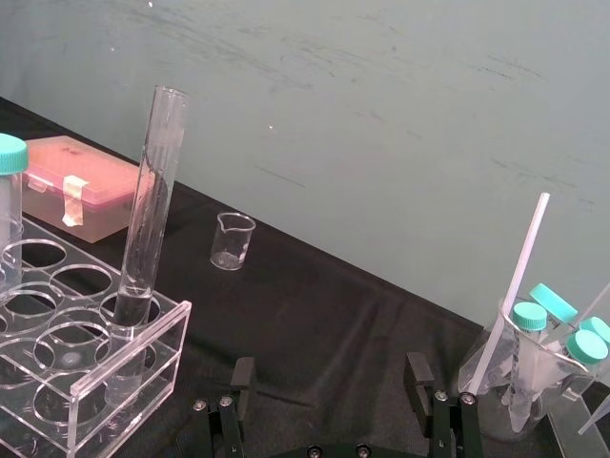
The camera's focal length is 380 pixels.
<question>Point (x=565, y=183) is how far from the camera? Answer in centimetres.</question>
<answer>62.2 cm</answer>
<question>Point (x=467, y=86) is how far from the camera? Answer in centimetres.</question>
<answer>62.2 cm</answer>
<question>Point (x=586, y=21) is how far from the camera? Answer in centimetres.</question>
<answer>54.9 cm</answer>
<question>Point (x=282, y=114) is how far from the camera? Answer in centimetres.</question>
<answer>73.9 cm</answer>
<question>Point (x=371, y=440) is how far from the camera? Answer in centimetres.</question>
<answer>26.6 cm</answer>
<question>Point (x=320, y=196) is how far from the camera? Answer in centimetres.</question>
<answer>77.2 cm</answer>
